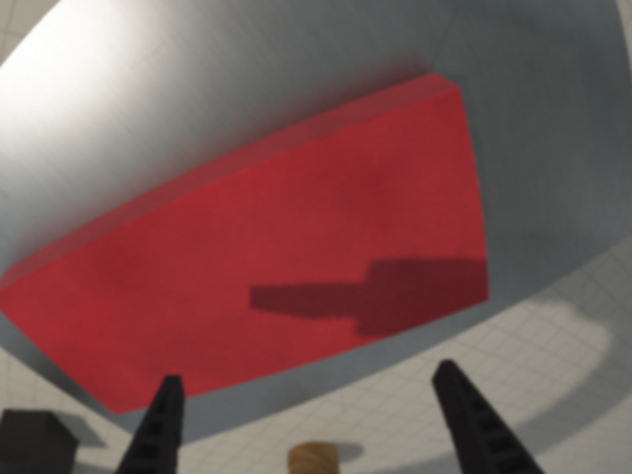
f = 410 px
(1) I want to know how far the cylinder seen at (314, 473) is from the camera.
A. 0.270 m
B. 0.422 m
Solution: A. 0.270 m
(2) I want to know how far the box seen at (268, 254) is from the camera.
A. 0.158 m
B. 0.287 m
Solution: A. 0.158 m
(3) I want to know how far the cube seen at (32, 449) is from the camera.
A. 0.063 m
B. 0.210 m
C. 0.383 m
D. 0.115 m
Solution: B. 0.210 m
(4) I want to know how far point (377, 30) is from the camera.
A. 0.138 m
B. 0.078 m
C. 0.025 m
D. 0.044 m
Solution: A. 0.138 m
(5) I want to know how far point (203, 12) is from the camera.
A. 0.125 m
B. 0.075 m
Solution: A. 0.125 m
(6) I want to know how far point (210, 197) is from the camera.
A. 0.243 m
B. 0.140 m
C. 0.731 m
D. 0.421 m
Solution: B. 0.140 m
